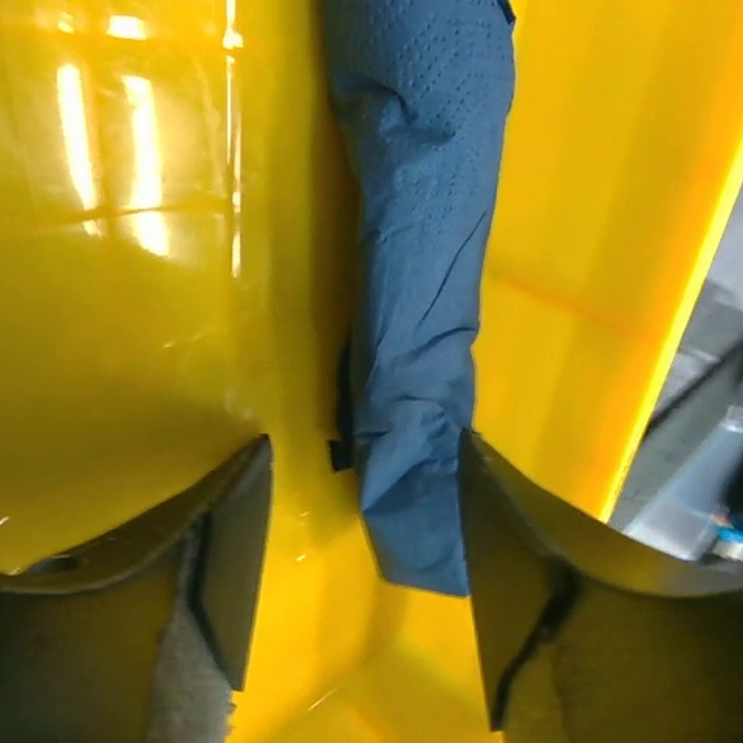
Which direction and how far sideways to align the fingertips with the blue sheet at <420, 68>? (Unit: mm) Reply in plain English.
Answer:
Laterally, the blue sheet at <420, 68> lies away from the gripper tips by 11 mm right.
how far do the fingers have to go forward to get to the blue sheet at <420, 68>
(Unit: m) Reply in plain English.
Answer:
Along the gripper's pointing direction, the blue sheet at <420, 68> lies ahead of the fingertips by 0.030 m.
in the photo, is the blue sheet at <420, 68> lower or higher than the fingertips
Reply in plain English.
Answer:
In the photo, the blue sheet at <420, 68> appears higher than the fingertips.
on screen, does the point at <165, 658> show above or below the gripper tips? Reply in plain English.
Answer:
The point at <165, 658> appears below the gripper tips in the image.
